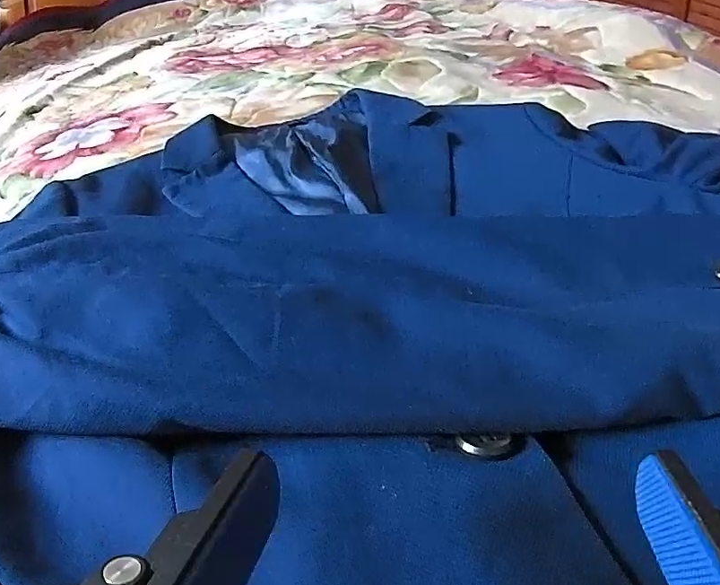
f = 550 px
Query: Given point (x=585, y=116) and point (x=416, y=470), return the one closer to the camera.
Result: Point (x=416, y=470).
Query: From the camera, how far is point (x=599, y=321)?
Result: Around 209mm.
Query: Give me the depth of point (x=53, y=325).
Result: Around 209mm.
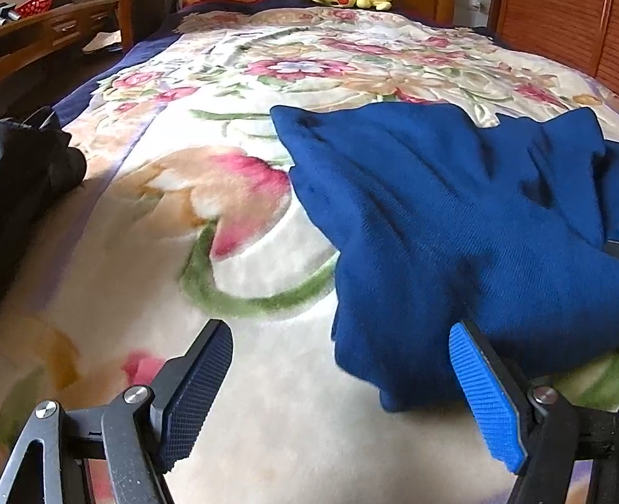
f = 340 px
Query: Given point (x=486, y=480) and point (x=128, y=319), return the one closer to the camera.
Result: Point (x=486, y=480).
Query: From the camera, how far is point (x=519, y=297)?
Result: Around 133mm.
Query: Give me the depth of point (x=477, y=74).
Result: Around 630mm.
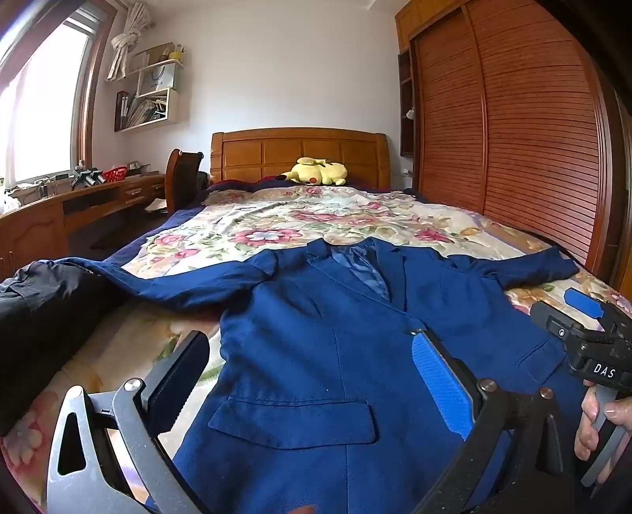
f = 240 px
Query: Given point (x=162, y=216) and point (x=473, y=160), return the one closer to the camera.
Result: Point (x=473, y=160).
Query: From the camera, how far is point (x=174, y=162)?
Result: Around 991mm.
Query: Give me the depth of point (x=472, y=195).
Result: Around 1051mm.
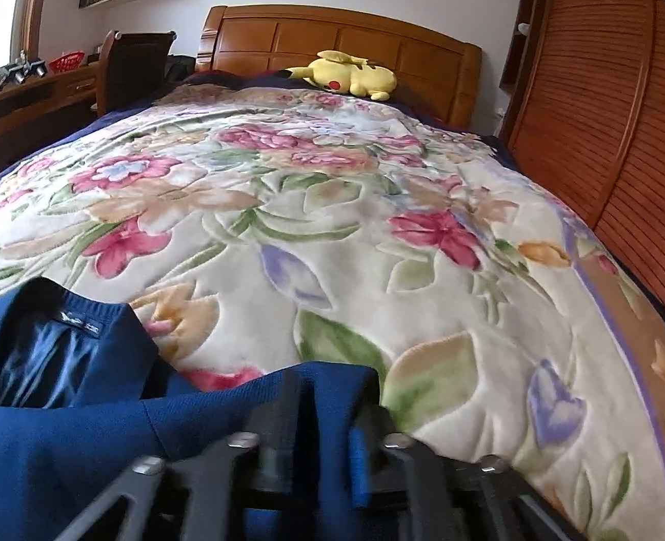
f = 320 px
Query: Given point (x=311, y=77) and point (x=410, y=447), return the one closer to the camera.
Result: Point (x=410, y=447).
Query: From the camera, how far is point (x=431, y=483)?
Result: Around 59mm.
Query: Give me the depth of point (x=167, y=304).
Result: Around 263mm.
